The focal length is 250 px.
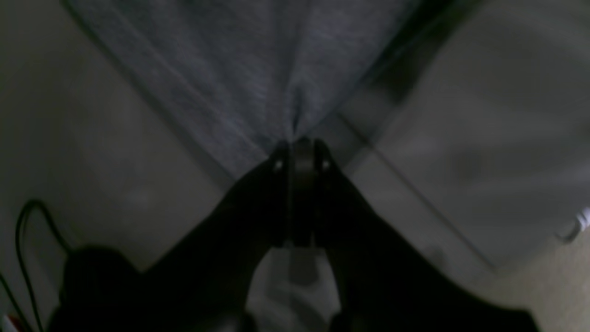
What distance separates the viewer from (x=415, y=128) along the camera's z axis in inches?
4.16

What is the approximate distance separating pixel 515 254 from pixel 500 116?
56 mm

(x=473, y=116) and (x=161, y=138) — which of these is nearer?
(x=473, y=116)

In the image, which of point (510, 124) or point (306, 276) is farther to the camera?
point (306, 276)

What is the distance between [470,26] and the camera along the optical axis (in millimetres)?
94

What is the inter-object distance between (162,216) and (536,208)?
190 millimetres

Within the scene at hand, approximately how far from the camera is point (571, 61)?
86 mm

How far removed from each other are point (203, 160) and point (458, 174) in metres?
0.13

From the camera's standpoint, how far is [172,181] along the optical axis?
151 mm

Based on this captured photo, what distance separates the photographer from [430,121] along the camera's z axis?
0.340 ft

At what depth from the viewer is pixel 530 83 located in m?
0.09

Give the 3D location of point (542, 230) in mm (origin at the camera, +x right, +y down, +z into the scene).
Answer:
(95, 24, 96)

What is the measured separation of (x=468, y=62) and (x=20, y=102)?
0.30 meters

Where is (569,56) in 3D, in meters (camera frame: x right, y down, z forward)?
(0.095, -0.040, 0.086)

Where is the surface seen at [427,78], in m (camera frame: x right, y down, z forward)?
(0.052, -0.037, 0.101)

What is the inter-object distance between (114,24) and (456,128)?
0.19 metres

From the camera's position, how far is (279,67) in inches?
4.88

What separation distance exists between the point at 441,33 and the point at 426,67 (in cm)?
1.3

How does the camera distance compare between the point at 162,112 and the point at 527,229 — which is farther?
the point at 162,112

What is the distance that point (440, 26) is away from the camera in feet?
0.32

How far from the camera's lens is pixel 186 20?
0.436 feet
